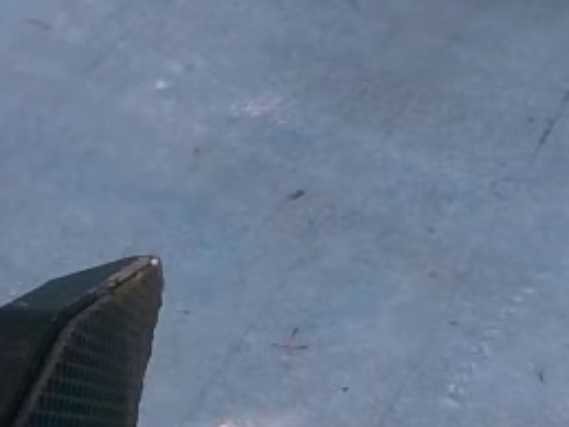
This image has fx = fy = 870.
**Question:** Looking at this photo, is the point at 350,252 farther from the camera than the point at 201,56?
**Answer:** No.

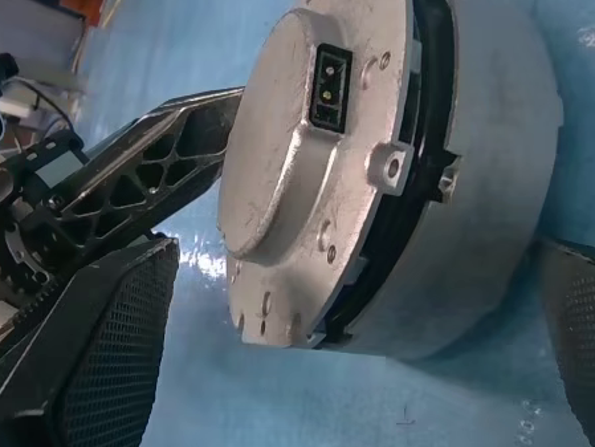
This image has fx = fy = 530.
**Question:** Looking at this photo, is the point at 460,357 farther from the camera than the point at 221,426?
**Answer:** No.

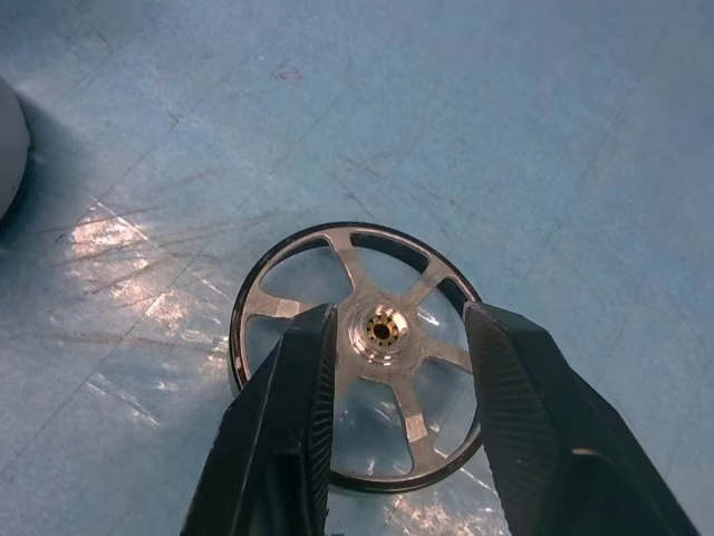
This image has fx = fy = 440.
**Question:** Looking at this photo, is the point at 128,361 farther from the camera than the point at 517,184?
**Answer:** No.

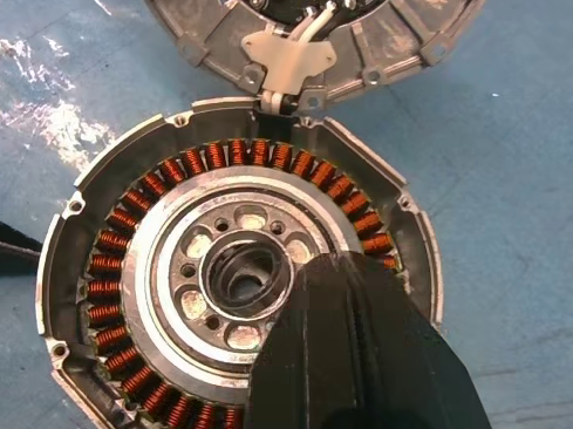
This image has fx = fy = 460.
**Question:** Looking at this photo, is the point at 416,334 farther from the camera than the point at 6,179?
**Answer:** No.

